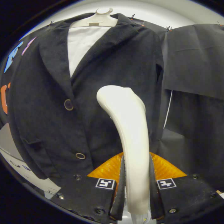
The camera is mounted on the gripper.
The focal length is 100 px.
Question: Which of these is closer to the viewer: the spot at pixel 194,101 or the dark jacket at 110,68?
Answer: The nearer one is the dark jacket at 110,68.

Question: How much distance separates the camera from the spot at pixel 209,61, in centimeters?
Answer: Its depth is about 26.9 cm.

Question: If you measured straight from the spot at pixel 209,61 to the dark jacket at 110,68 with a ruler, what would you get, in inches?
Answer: Roughly 21.9 in.

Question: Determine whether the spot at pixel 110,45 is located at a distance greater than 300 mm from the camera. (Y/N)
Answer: N.

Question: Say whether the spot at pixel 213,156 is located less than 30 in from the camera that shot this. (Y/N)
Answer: Y.

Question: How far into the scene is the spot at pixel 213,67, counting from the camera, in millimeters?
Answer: Its depth is about 256 mm.

